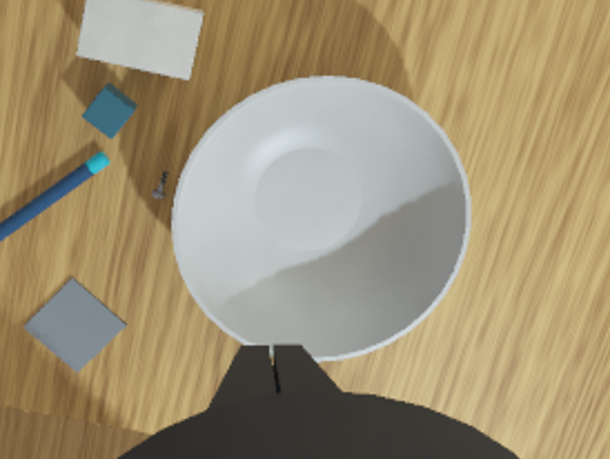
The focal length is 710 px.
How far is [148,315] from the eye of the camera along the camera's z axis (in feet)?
1.660

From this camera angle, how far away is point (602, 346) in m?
0.565

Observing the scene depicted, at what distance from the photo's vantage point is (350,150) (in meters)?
0.482

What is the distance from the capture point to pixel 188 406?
534 mm
